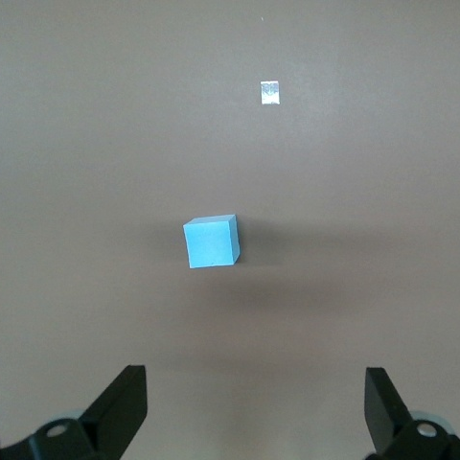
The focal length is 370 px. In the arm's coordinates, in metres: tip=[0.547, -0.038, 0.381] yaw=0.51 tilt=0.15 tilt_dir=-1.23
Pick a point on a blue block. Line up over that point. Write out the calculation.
Blue block: pixel (213, 243)
Going straight down, the gripper lands at: (280, 214)
Gap right in the picture ≈ -0.087 m
Gap up in the picture ≈ -0.026 m
Picture right, in the arm's axes = (cos(yaw), sin(yaw)) = (cos(0.51), sin(0.51)) = (0.873, 0.488)
Picture up, in the arm's axes = (-sin(yaw), cos(yaw)) = (-0.488, 0.873)
Move = gap right × picture right + gap up × picture up = -0.087 × (0.873, 0.488) + (-0.026) × (-0.488, 0.873) = (-0.063, -0.065) m
New position = tip + move = (0.547, -0.038) + (-0.063, -0.065) = (0.484, -0.103) m
Length of the move = √((-0.063)² + (-0.065)²) = 0.091 m
Lined up before moving (within 0.02 m)? 0.091 ≥ 0.02, so no
